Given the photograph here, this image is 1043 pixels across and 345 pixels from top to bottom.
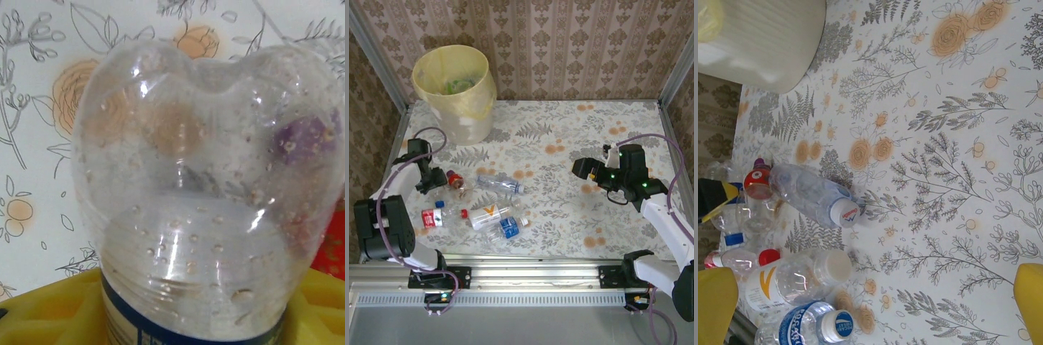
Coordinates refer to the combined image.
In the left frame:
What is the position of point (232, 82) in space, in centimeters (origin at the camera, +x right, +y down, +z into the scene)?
(2.8, -4.3, 13.1)

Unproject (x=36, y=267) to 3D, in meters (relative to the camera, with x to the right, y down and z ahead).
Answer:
(-0.072, 0.050, 0.149)

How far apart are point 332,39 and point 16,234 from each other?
0.607 feet

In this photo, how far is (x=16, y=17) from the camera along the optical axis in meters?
0.13

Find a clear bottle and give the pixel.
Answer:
[203,180]

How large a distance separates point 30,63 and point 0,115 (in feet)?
0.10

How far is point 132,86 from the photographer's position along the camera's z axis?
0.425ft

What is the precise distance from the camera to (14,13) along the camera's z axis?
0.13 meters

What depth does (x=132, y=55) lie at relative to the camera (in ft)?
0.43

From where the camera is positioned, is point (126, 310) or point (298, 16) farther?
point (298, 16)

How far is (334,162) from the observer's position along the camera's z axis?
0.447 feet

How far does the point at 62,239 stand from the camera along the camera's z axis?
0.15 meters

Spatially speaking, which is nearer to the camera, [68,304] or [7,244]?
[68,304]

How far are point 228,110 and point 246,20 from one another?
0.04m

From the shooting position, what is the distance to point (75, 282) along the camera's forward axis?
0.08 m

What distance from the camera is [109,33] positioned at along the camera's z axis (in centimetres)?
13.1

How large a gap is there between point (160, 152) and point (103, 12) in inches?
2.77
